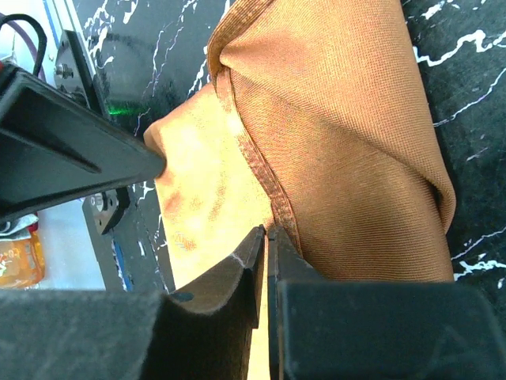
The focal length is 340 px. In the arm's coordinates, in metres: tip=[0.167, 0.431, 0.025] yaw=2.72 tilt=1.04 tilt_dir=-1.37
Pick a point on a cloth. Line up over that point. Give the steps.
Cloth: pixel (297, 146)
Spot straight below the gripper: (281, 230)
Error right in the picture ≈ 0.026 m
Error up in the picture ≈ 0.037 m
Picture right, in the arm's axes = (cos(yaw), sin(yaw)) = (cos(2.72), sin(2.72)) = (-0.912, 0.409)
Picture up, in the arm's axes = (-sin(yaw), cos(yaw)) = (-0.409, -0.912)
Move = error right × picture right + error up × picture up = 0.026 × (-0.912, 0.409) + 0.037 × (-0.409, -0.912) = (-0.039, -0.023) m
Target = tip + move = (0.167, 0.431) + (-0.039, -0.023) = (0.128, 0.408) m
Length of the move = √((-0.039)² + (-0.023)²) = 0.045 m
Lined up before the move (within 0.02 m)? 0.045 ≥ 0.02, so no
